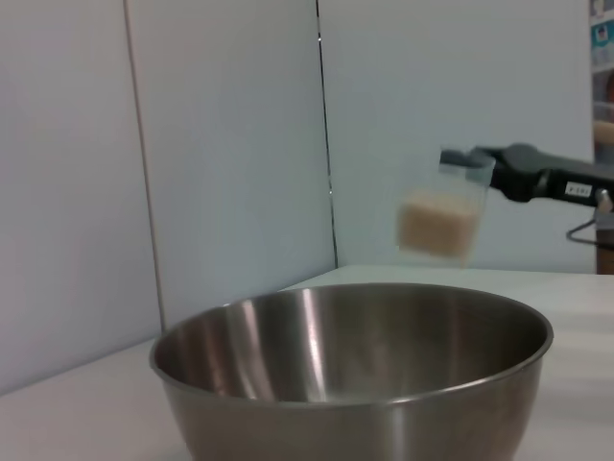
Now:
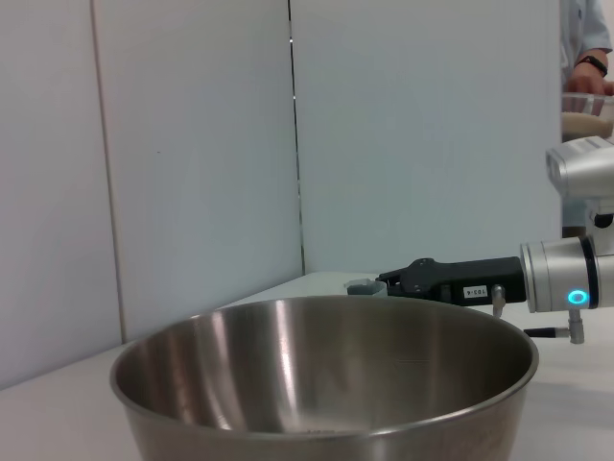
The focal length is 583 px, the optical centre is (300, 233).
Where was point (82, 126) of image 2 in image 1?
[117, 128]
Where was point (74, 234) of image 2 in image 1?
[113, 231]
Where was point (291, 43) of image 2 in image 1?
[319, 42]
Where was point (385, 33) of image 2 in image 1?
[409, 26]
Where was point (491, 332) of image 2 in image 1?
[506, 313]
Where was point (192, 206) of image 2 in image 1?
[223, 202]
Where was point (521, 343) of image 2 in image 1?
[535, 321]
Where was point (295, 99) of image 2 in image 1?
[324, 95]
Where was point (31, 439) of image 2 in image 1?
[78, 421]
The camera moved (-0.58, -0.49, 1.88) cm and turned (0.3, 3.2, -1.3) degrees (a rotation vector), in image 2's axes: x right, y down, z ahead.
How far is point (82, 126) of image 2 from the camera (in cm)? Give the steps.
Same point in image 1: (117, 128)
Lens distortion: small
Corrected for the turn = (117, 128) rotated by (-0.3, -3.2, 1.3) degrees = (83, 125)
Disparity in x = 83 - 82 = 1 px, too small to triangulate
Depth by eye: about 58.9 cm
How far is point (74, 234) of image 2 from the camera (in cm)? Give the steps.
Same point in image 1: (113, 231)
Lens distortion: small
Corrected for the turn = (113, 231) rotated by (-0.3, -3.2, 1.3) degrees = (76, 229)
Disparity in y = 229 - 234 = -5 px, too small to triangulate
Depth by eye: about 58.8 cm
